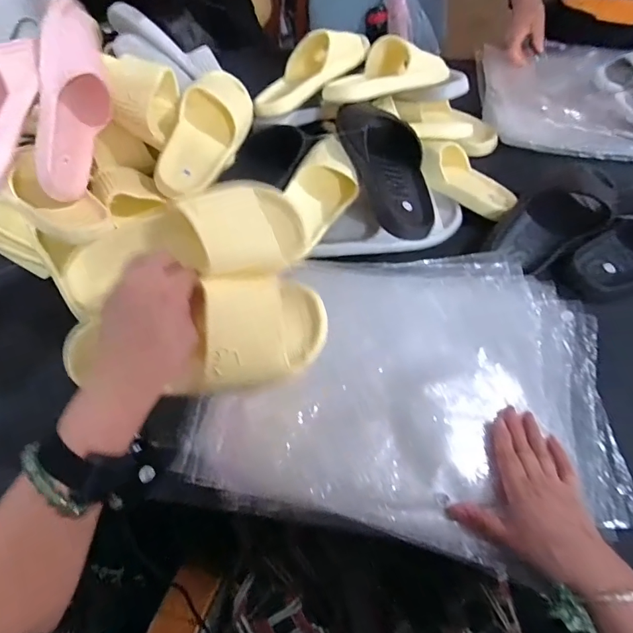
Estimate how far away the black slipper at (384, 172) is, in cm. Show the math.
Edge pixels: (361, 102), (423, 239)
Physical size across the line of sight ≈ 21.5 cm
Size in the image = √((423 − 361)² + (239 − 102)²) = 150 px
Focal length ≈ 410 px
Depth = focal length × physical size / size in the image = 410 × 21.5 / 150 = 58.8 cm
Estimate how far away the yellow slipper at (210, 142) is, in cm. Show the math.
Edge pixels: (222, 70), (174, 198)
Physical size across the line of sight ≈ 20.4 cm
Size in the image = √((222 − 174)² + (198 − 70)²) = 137 px
Depth = focal length × physical size / size in the image = 410 × 20.4 / 137 = 61.1 cm
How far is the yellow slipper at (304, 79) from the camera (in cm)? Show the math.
Edge pixels: (254, 113), (365, 37)
Physical size across the line of sight ≈ 22.6 cm
Size in the image = √((365 − 254)² + (113 − 37)²) = 135 px
Depth = focal length × physical size / size in the image = 410 × 22.6 / 135 = 68.6 cm
